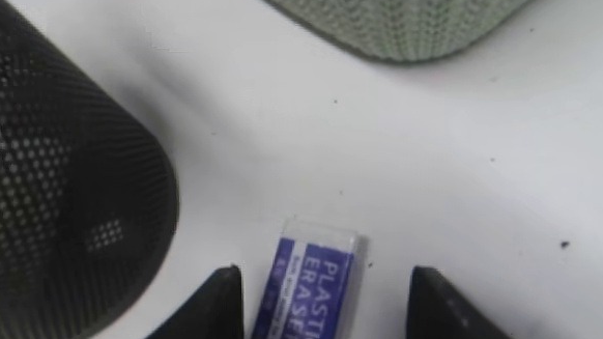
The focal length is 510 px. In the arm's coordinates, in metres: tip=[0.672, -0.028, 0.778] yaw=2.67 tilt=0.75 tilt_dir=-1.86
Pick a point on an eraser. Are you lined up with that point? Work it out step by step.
Eraser: pixel (300, 329)
Where the gripper would land if lowered straight down: (323, 316)
Error right in the image ~ -0.005 m
Error up in the image ~ -0.003 m
Image right, in the arm's axes = (cos(yaw), sin(yaw)) = (cos(2.67), sin(2.67)) = (-0.891, 0.454)
Image up, in the arm's axes = (-sin(yaw), cos(yaw)) = (-0.454, -0.891)
Move = error right * image right + error up * image up = -0.005 * (-0.891, 0.454) + (-0.003) * (-0.454, -0.891) = (0.006, 0.000) m
Goal = tip + move = (0.672, -0.028) + (0.006, 0.000) = (0.678, -0.028) m
Length of the move = sqrt(0.006**2 + 0.000**2) = 0.006 m
Lined up (within 0.02 m)? 0.006 < 0.02, so yes
